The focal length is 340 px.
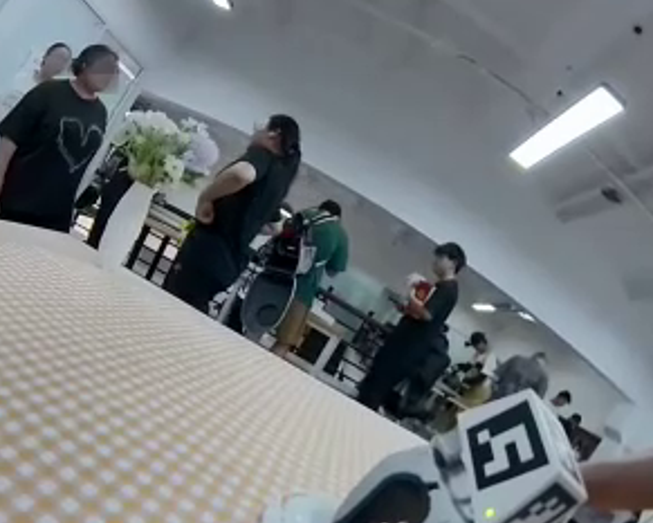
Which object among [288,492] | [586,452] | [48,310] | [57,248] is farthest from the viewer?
[586,452]

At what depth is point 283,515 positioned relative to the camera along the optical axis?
225 mm

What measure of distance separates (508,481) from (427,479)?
0.260ft

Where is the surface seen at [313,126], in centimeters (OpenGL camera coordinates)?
(-15.7, 154.6, -401.1)

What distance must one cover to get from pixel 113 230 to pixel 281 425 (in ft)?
2.001

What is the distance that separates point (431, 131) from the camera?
3934mm

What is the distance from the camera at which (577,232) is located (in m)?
3.773

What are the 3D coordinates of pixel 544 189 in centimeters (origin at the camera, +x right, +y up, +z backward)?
(256.1, 100.6, -380.9)

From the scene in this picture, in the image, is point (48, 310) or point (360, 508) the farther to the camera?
point (48, 310)

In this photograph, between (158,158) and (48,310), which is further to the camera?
(158,158)

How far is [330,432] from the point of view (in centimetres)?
50.7

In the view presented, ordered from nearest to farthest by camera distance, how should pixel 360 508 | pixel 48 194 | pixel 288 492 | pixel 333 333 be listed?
pixel 360 508 → pixel 288 492 → pixel 48 194 → pixel 333 333

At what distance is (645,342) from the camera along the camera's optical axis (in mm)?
3562

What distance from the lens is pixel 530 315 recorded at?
3715mm

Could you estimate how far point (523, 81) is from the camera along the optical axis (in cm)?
290.0

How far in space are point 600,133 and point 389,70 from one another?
2.353m

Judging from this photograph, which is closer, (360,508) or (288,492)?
(360,508)

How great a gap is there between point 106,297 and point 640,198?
159.60 inches

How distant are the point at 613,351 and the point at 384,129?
4017mm

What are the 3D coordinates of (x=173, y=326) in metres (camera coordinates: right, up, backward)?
(-0.291, -0.111, -0.612)

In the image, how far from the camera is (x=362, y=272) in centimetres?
482.2

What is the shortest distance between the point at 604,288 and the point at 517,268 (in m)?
1.345

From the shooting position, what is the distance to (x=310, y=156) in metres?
3.980
